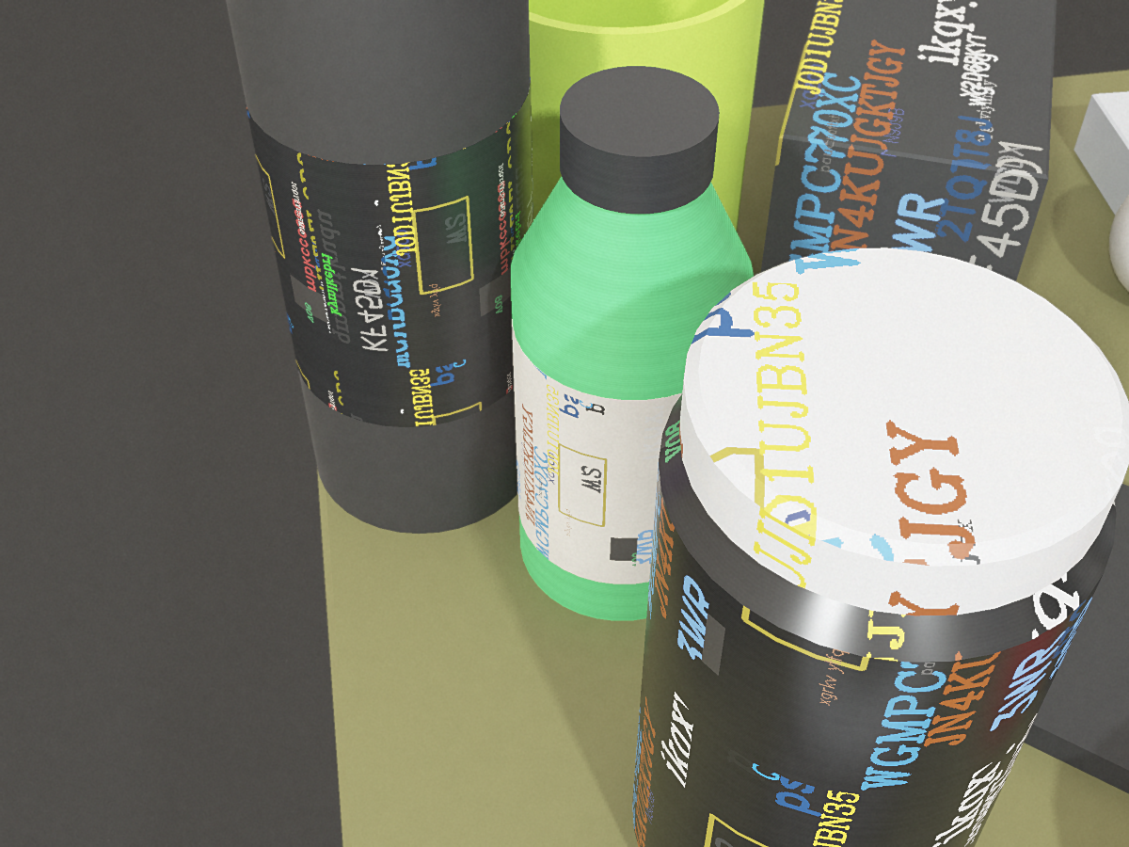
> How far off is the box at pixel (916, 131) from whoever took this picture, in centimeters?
34.8 centimetres
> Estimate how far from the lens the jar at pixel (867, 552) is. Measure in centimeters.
17.8 centimetres
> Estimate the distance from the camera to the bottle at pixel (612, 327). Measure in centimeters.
26.6 centimetres
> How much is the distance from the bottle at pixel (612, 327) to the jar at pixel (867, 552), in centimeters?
10.0 centimetres
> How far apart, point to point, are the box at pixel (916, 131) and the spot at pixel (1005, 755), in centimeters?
18.0 centimetres
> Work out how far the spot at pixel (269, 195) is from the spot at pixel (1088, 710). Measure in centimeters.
21.3 centimetres
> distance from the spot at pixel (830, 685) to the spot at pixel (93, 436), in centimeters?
153.3 centimetres
